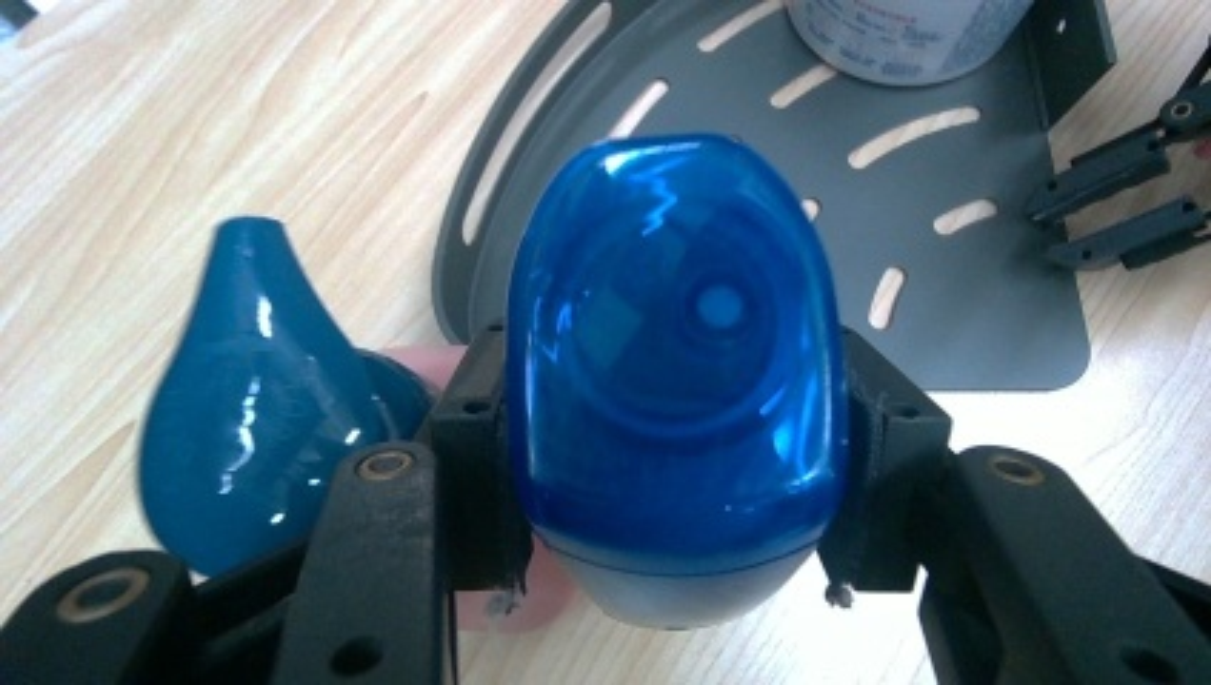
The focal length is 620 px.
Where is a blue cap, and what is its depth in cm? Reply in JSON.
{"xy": [678, 378], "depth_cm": 7.6}
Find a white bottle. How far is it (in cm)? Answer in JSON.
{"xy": [892, 41], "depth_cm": 22.2}
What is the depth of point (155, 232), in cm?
25.8
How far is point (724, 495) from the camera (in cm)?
7.3
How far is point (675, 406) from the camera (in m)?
0.08
